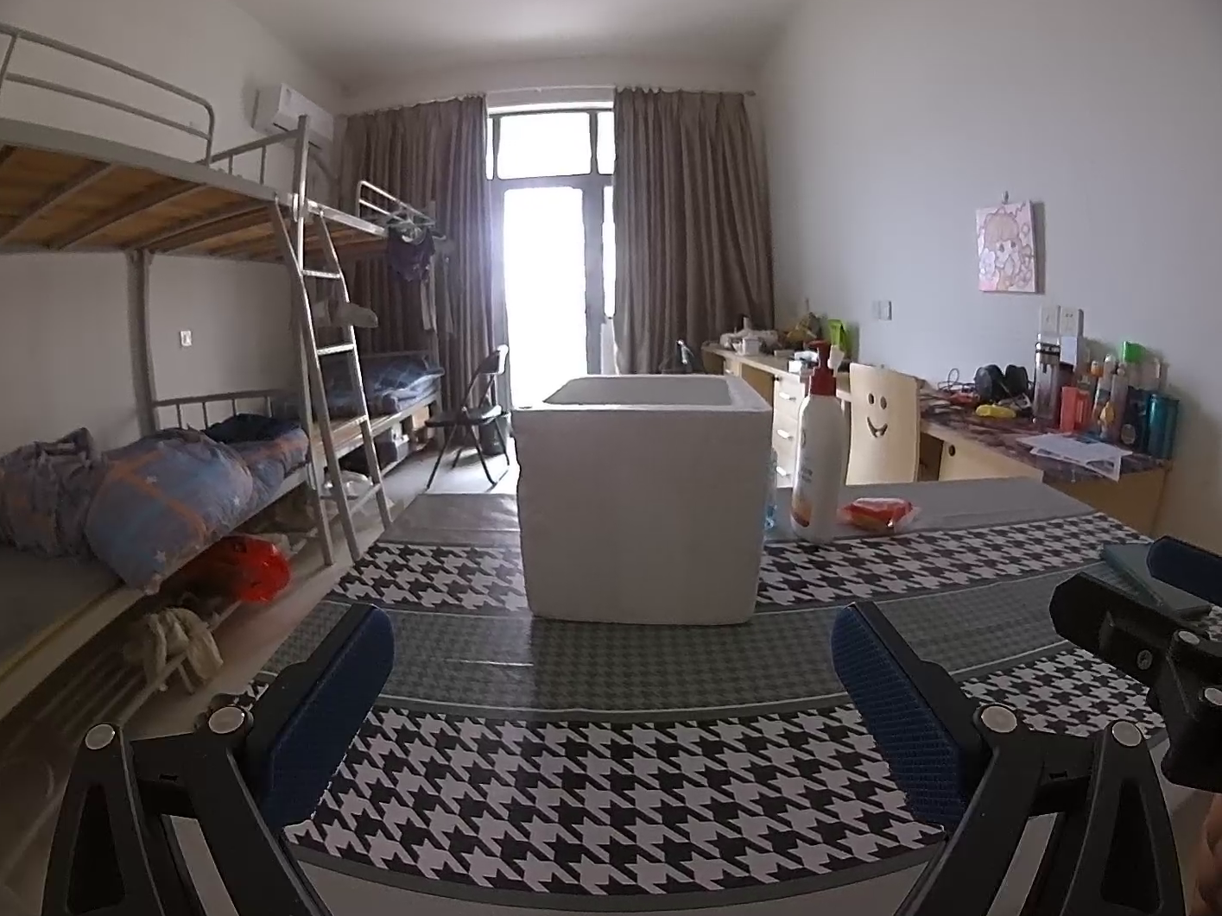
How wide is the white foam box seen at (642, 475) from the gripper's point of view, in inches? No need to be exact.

Close to 7 in.

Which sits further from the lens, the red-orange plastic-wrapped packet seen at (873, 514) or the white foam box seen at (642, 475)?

It would be the red-orange plastic-wrapped packet.

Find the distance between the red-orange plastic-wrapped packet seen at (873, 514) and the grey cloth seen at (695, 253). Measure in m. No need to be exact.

I'd say 3.57 m.

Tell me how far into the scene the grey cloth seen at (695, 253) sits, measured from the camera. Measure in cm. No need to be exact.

That's 372 cm.

